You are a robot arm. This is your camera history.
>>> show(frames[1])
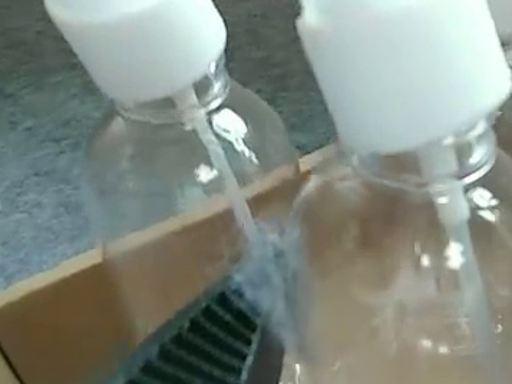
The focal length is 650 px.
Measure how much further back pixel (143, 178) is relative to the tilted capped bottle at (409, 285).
by 0.027 m

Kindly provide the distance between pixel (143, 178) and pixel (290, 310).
~0.038 m

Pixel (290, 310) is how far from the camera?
0.109 m, roughly.

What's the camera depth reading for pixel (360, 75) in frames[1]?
Estimated at 0.084 m.

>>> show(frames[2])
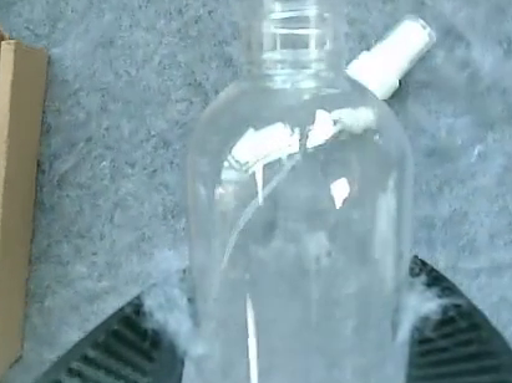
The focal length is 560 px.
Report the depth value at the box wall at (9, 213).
0.238 m, roughly.

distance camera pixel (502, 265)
Depth: 0.262 m.

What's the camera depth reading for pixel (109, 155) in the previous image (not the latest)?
It's roughly 0.127 m from the lens.

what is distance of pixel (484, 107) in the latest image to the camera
Approximately 0.252 m.

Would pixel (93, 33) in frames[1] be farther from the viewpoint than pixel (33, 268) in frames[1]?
Nope

